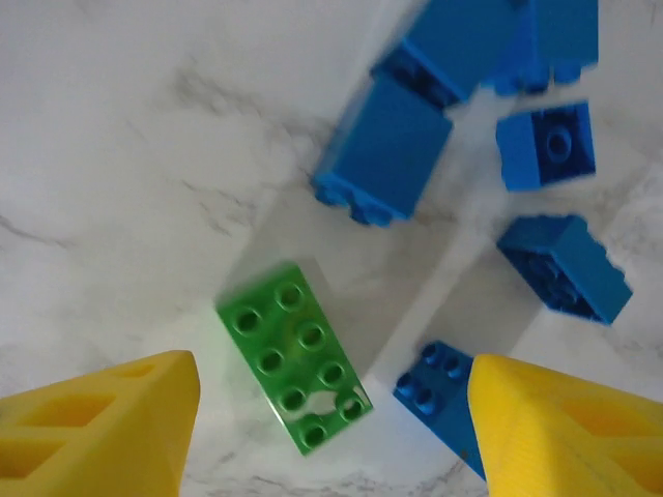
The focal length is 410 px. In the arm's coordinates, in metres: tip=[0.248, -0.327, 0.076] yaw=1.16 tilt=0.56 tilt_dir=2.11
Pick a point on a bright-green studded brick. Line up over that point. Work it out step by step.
Bright-green studded brick: pixel (293, 357)
Spot straight below the gripper: (289, 325)
Offset right in the image: about 0.001 m
Offset up in the image: about -0.012 m
Image right, in the arm's axes = (cos(yaw), sin(yaw)) = (cos(1.16), sin(1.16)) = (0.399, 0.917)
Image up, in the arm's axes = (-sin(yaw), cos(yaw)) = (-0.917, 0.399)
Move = offset right * image right + offset up * image up = 0.001 * (0.399, 0.917) + (-0.012) * (-0.917, 0.399) = (0.011, -0.004) m
New position = tip + move = (0.248, -0.327) + (0.011, -0.004) = (0.259, -0.331) m
Length of the move = sqrt(0.011^2 + (-0.004)^2) = 0.012 m
Lined up before moving (within 0.02 m)? 0.012 < 0.02, so yes
